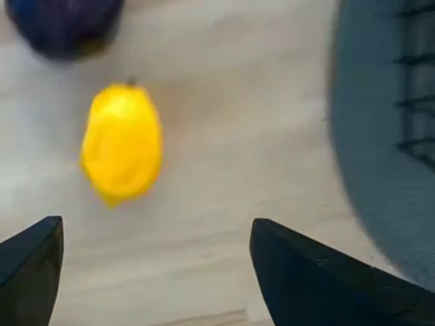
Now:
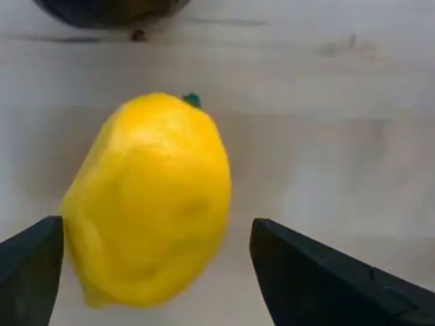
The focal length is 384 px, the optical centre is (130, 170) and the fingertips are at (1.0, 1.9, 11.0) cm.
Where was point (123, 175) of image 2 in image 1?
[103, 135]
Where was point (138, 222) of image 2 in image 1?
[118, 155]
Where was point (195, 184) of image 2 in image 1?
[139, 129]
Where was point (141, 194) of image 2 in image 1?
[111, 140]
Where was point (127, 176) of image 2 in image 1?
[105, 135]
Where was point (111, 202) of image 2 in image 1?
[99, 147]
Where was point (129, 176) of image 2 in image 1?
[106, 135]
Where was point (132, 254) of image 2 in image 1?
[121, 172]
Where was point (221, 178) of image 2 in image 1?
[152, 123]
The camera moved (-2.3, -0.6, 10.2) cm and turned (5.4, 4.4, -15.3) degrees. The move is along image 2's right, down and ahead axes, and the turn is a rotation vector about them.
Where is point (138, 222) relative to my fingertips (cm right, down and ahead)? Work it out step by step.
Same point in image 1: (118, 155)
Lens distortion: small
With the camera's turn undone = (118, 155) rotated by (-5.4, -4.4, 15.3) degrees = (88, 184)
Shift in x = 88 - 138 = -50 px
Pixels from centre = 88 - 130 = -42 px
Depth = (focal length * move right - pixels from centre * move ahead) / shift = (384 * (-2.3) - (-42) * 10.2) / (-50) = (-883.2 - (-428.4)) / (-50) = -454.8 / (-50) = 9.1 cm
Right of the camera = (x - centre x) * depth / focal length = (138 - 130) * 9.1 / 384 = 0.2 cm
Down from the camera = (y - centre y) * depth / focal length = (222 - 170) * 9.1 / 384 = 1.2 cm
From the fingertips = (right, down, depth) - fingertips = (0.2, 1.2, 9.1) - (1.0, 1.9, 11.0) = (-0.8, -0.7, -1.9) cm
Between the fingers? maybe
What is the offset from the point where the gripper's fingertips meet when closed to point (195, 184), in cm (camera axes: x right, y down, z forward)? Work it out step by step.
Same point in image 1: (139, 129)
Lens distortion: small
With the camera's turn undone = (139, 129) rotated by (-5.4, -4.4, 15.3) degrees = (116, 165)
Shift in x = 116 - 195 = -79 px
Pixels from centre = 116 - 130 = -14 px
Depth = (focal length * move right - pixels from centre * move ahead) / shift = (384 * (-2.3) - (-14) * 10.2) / (-79) = (-883.2 - (-142.8)) / (-79) = -740.4 / (-79) = 9.4 cm
Right of the camera = (x - centre x) * depth / focal length = (195 - 130) * 9.4 / 384 = 1.6 cm
Down from the camera = (y - centre y) * depth / focal length = (184 - 170) * 9.4 / 384 = 0.3 cm
From the fingertips = (right, down, depth) - fingertips = (1.6, 0.3, 9.4) - (1.0, 1.9, 11.0) = (0.6, -1.6, -1.6) cm
Between the fingers? no
